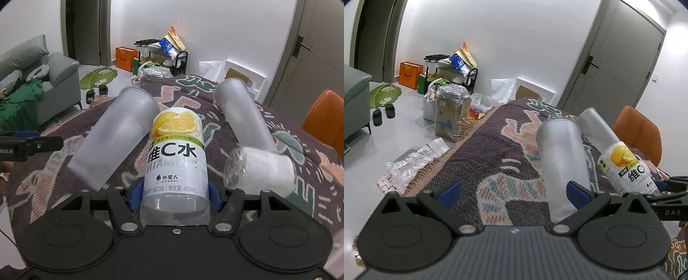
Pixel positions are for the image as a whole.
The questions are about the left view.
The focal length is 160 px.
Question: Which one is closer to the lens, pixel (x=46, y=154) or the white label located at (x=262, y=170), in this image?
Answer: the white label located at (x=262, y=170)

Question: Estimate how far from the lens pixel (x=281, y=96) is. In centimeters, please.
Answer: 131.8 cm

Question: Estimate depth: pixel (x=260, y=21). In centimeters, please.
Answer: 101.7 cm

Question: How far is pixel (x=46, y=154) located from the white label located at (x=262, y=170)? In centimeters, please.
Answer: 35.5 cm

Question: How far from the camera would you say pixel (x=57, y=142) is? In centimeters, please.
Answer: 15.9 cm

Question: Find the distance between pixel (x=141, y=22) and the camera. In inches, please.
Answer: 68.4 in

